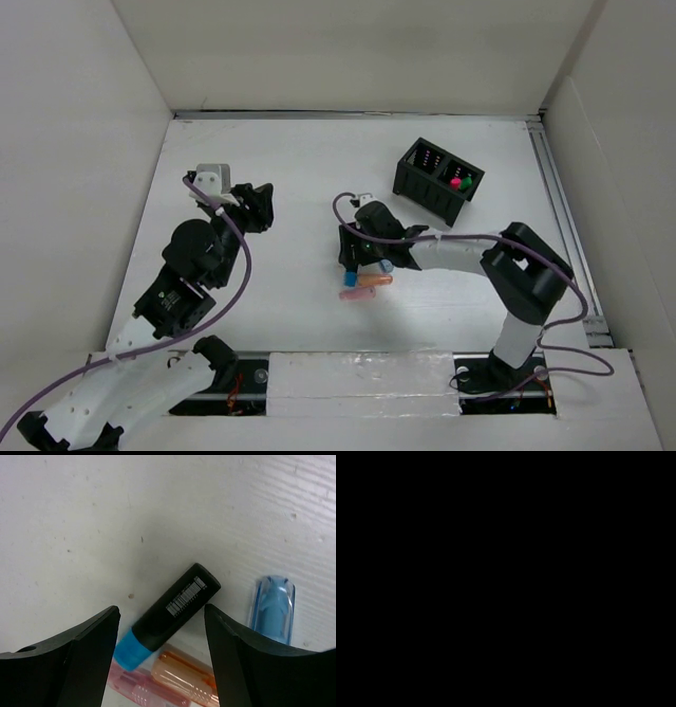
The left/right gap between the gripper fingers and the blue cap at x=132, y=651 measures 2.2 cm left.
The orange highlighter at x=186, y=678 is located 5.6 cm from the end effector's fingertips.
